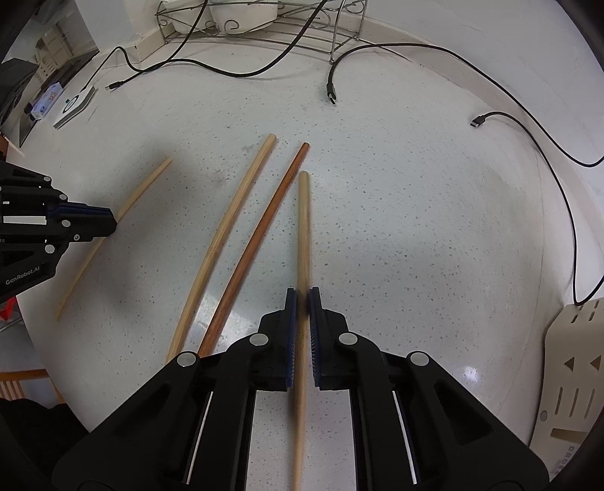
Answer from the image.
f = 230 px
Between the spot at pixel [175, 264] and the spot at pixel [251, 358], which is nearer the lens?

The spot at pixel [251, 358].

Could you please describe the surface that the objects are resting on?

They are resting on a smooth, whitish tabletop with small dark speckles.

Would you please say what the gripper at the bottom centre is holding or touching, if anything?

A light wooden stick

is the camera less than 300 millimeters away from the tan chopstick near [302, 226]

Yes.

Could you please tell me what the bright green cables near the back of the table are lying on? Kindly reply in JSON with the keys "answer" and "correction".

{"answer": "a pale speckled surface", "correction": "The cables are black, not bright green."}

